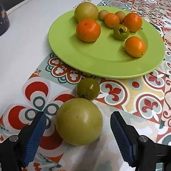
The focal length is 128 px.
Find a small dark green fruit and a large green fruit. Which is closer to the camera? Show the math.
Small dark green fruit: at (88, 88), depth ≈ 14.4 cm
Large green fruit: at (79, 121), depth ≈ 10.4 cm
Depths: 10.4 < 14.4
Closer to the camera: large green fruit
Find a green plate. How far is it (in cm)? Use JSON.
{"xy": [105, 63], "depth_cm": 17.7}
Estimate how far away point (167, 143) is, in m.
0.116
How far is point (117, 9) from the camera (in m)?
0.266
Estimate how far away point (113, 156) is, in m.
0.118
